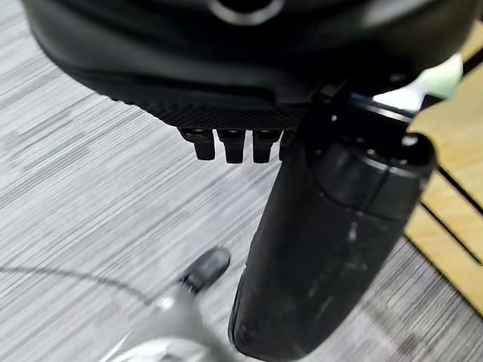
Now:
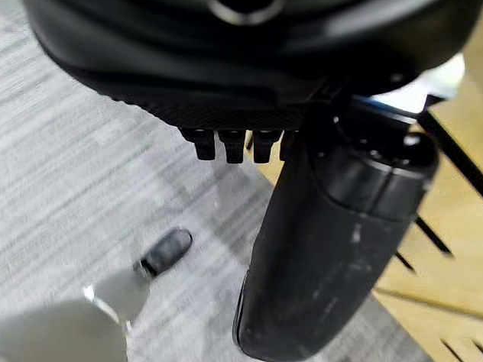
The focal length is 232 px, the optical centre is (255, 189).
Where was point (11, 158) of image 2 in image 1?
[119, 165]
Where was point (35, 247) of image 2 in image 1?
[140, 247]
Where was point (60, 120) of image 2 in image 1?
[160, 132]
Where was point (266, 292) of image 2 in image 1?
on the gripper
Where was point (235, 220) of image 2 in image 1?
hidden
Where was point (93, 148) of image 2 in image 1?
[188, 158]
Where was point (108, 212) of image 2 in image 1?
[202, 218]
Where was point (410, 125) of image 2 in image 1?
on the gripper
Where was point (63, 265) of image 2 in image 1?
[163, 265]
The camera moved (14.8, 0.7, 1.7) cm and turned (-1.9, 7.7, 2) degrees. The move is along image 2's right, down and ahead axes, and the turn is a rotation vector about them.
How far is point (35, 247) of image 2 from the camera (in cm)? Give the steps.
In image 1: (140, 247)
Lens distortion: small
Without the rotation = (140, 247) rotated by (1.9, -7.7, -2) degrees = (102, 248)
Parallax in x = 102 - 35 = 67 px
Pixels from centre = 102 - 255 = -153 px
Depth = (focal length · move right - pixels from centre · move ahead) / parallax = (232 · 14.8 - (-153) · 1.7) / 67 = (3433.6 - (-260.1)) / 67 = 3693.7 / 67 = 55.1 cm
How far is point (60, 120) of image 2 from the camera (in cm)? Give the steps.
In image 1: (160, 132)
Lens distortion: small
Without the rotation = (160, 132) rotated by (1.9, -7.7, -2) degrees = (118, 124)
Parallax in x = 118 - 60 = 58 px
Pixels from centre = 118 - 255 = -137 px
Depth = (focal length · move right - pixels from centre · move ahead) / parallax = (232 · 14.8 - (-137) · 1.7) / 58 = (3433.6 - (-232.9)) / 58 = 3666.5 / 58 = 63.2 cm
